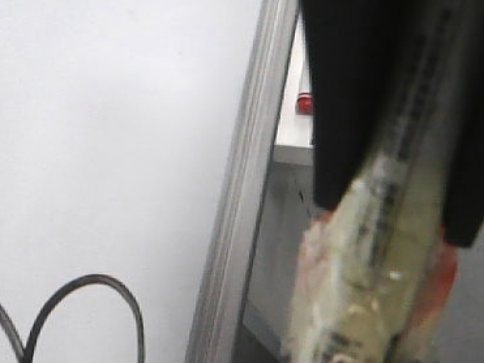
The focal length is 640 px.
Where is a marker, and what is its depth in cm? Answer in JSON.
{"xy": [373, 257], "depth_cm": 9.9}
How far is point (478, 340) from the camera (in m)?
1.09
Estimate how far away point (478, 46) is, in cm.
8.7
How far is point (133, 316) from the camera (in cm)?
23.2
